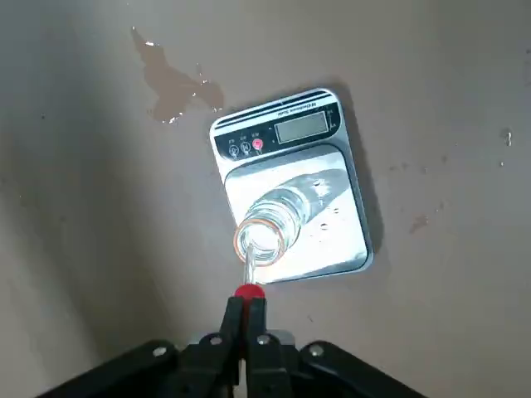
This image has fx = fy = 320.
At what distance from the camera does the balance appear (centimetres)?
Around 34.4 centimetres.
At what distance from the camera does the small grey display at pixel column 310, row 124 appear (centimetres)?
Around 33.6 centimetres.
the small grey display at pixel column 310, row 124 how wide
In centimetres, please.
Around 2.1 centimetres.
what length is the small grey display at pixel column 310, row 124
In centimetres, please.
Around 5.3 centimetres.
